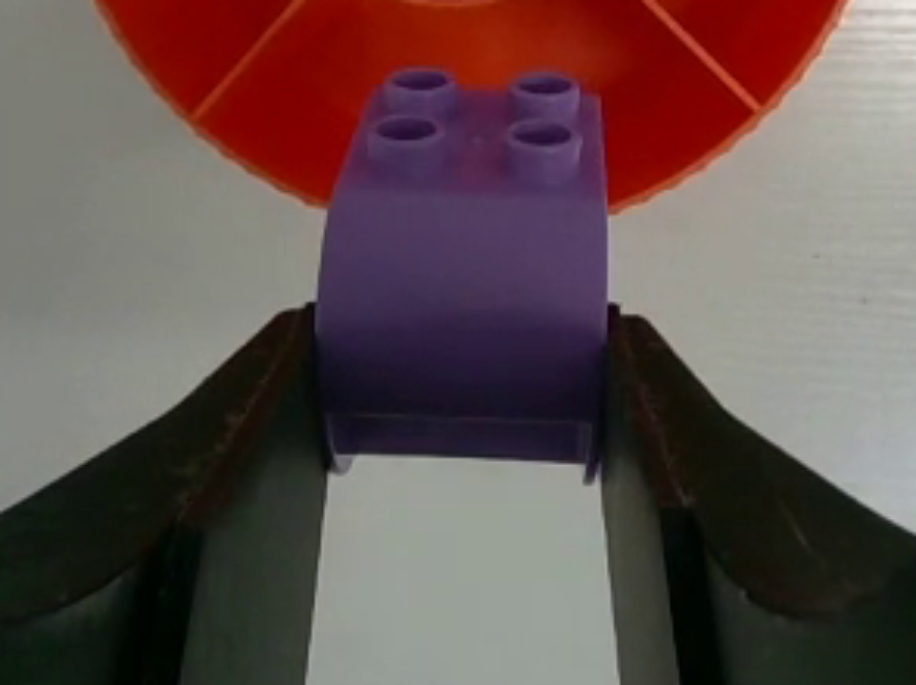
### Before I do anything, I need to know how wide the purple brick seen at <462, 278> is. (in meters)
0.03m

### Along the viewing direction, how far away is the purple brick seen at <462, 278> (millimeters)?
140mm

